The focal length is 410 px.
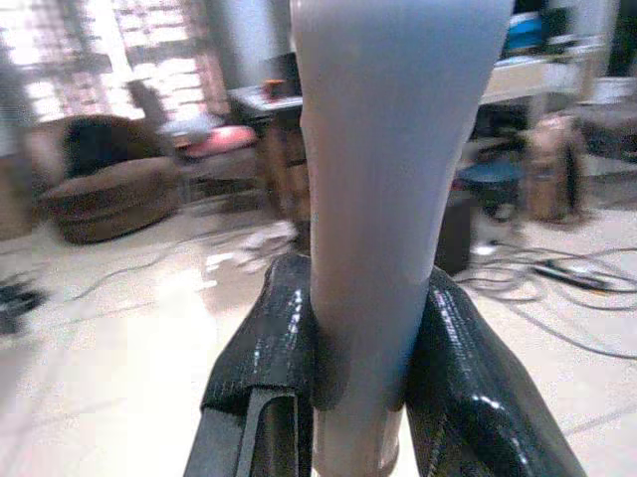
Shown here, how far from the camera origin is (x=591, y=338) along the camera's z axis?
105.5cm

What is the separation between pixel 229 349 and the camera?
0.219 feet

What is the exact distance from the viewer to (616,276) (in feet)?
4.154

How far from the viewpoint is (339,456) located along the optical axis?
0.086 m

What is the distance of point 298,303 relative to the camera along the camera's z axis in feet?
0.230

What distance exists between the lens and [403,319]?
0.064 meters

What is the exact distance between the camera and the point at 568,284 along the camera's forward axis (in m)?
1.257

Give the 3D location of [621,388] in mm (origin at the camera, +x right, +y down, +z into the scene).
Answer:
(682, 340, 923)

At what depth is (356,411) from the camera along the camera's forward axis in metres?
0.077

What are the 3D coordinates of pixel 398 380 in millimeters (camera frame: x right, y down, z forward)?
(13, 25, 72)

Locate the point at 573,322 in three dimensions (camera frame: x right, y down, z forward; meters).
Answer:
(0.692, 0.230, 1.114)

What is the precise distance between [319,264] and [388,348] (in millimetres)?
18

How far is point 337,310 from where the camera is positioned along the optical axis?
6.5 centimetres

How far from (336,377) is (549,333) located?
120.4 cm
